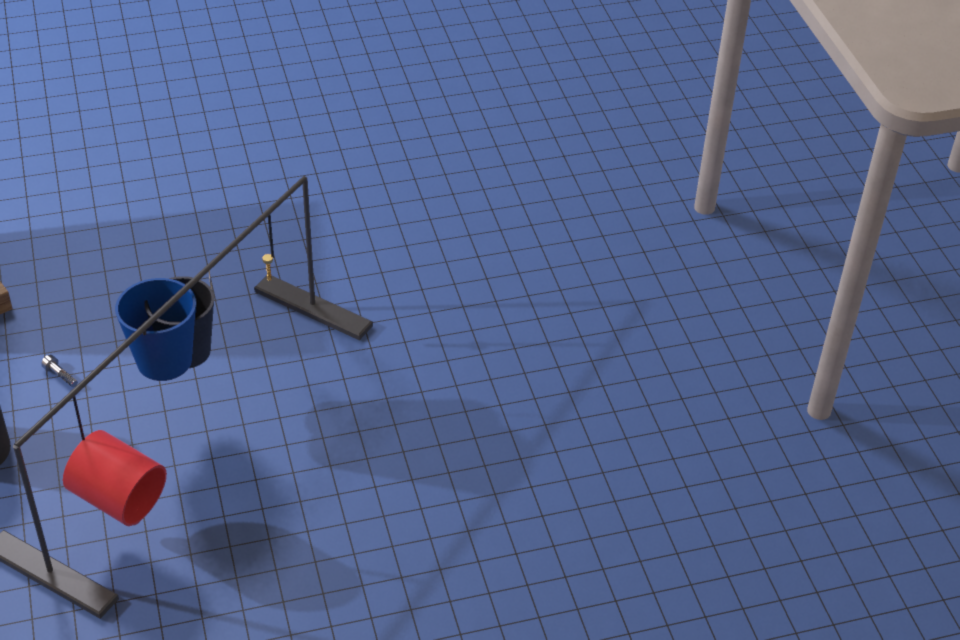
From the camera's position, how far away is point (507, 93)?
7.659ft

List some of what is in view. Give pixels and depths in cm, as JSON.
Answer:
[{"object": "cup", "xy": [162, 345], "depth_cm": 170.0}]

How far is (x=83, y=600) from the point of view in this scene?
5.490 feet

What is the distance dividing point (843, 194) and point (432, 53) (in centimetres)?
64.8

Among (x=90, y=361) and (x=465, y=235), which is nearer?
(x=90, y=361)

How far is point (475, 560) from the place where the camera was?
1739 mm

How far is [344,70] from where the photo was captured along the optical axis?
2.36 metres

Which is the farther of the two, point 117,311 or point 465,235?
point 465,235

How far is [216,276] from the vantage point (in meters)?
2.04

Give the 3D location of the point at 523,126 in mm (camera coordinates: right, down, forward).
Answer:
(62, -276, 2281)

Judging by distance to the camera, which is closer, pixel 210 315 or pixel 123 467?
pixel 123 467

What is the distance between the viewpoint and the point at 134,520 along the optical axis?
65.94 inches

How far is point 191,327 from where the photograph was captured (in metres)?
1.72

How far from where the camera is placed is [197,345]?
1.76 m

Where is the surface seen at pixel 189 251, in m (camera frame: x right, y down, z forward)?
(-0.377, -0.089, 2.076)

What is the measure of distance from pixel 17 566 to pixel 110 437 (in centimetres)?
17.8

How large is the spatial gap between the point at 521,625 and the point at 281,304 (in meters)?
0.56

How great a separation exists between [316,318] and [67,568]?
456 millimetres
